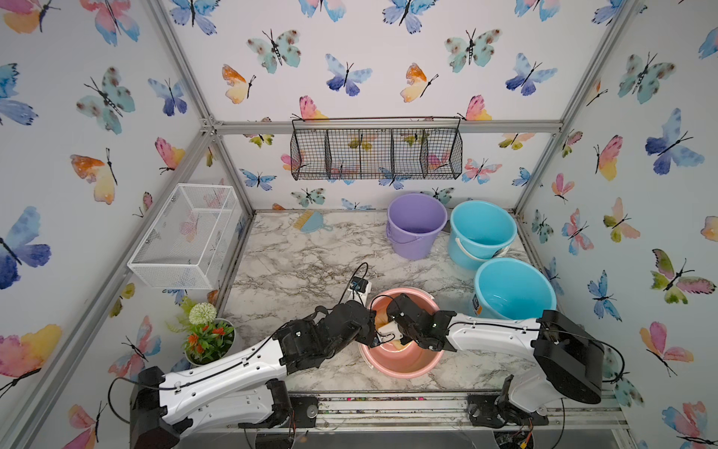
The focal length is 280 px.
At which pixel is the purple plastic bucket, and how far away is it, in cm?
(415, 223), 96.4 cm
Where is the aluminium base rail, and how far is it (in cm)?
(410, 411), 76.8 cm
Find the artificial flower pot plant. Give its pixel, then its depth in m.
(208, 335), 0.718 m
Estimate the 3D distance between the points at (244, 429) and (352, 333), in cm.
46.4
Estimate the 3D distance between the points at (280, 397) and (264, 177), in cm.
81.3
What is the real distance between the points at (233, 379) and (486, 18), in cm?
101.2
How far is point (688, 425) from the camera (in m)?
0.590
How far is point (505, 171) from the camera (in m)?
1.120
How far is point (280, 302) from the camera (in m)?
0.964
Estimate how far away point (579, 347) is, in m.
0.466
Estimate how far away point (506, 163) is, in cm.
108.7
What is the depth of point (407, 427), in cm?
73.4
